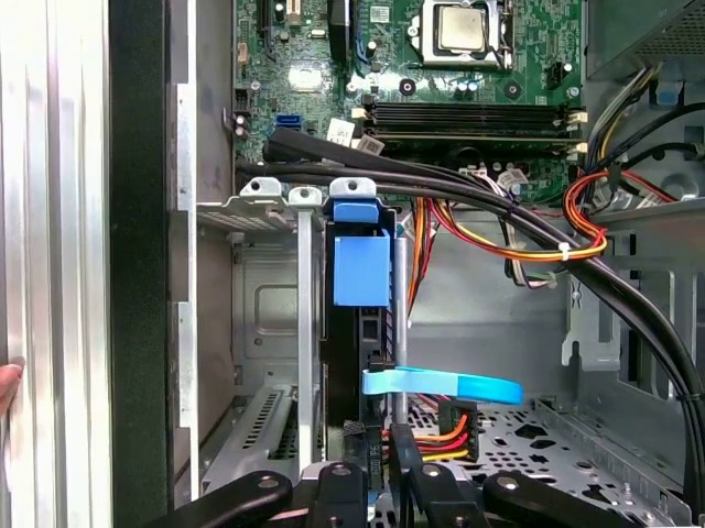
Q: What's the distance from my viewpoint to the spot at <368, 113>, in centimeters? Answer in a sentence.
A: The scene depth at the spot at <368, 113> is 28.7 cm.
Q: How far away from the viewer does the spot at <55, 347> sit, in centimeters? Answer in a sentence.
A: Measured from the camera, the spot at <55, 347> is 31.5 cm away.
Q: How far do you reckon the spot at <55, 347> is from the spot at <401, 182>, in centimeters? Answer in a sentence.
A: A straight line from the spot at <55, 347> to the spot at <401, 182> would be 27.7 cm long.
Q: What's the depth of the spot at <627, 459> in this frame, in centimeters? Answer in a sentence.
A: The distance between the lens and the spot at <627, 459> is 22.4 cm.
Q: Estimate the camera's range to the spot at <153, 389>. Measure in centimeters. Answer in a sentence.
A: From the viewpoint of this photo, the spot at <153, 389> is 14.5 cm away.
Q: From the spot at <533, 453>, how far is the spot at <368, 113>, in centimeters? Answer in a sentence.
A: The direct distance between the spot at <533, 453> and the spot at <368, 113> works out to 23.0 cm.
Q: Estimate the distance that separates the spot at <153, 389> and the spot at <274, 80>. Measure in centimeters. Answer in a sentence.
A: The spot at <274, 80> lies at a distance from the spot at <153, 389> of about 22.9 cm.
